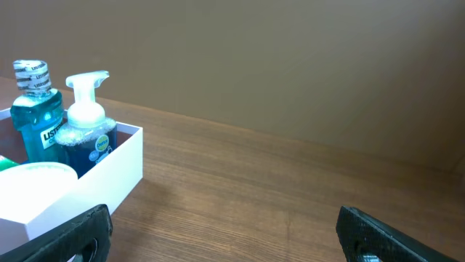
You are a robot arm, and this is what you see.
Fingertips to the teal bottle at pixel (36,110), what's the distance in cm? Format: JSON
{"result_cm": 29.9}
